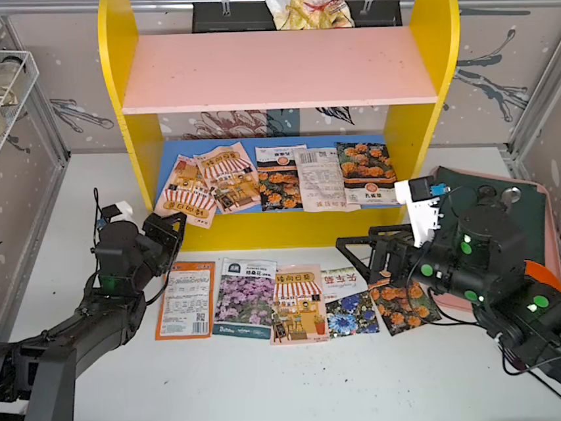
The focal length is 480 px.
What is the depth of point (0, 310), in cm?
100.5
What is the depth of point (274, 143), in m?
1.041
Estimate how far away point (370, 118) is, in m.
1.225
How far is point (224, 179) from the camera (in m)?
0.964
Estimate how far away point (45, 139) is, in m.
1.214
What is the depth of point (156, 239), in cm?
80.1
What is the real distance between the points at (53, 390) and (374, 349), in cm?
62.3
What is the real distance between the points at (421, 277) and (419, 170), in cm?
29.5
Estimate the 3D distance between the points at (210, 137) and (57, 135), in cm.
39.1
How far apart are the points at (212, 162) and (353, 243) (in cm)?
43.9
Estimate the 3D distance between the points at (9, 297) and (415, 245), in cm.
86.6
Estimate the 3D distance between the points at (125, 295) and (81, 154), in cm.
64.9
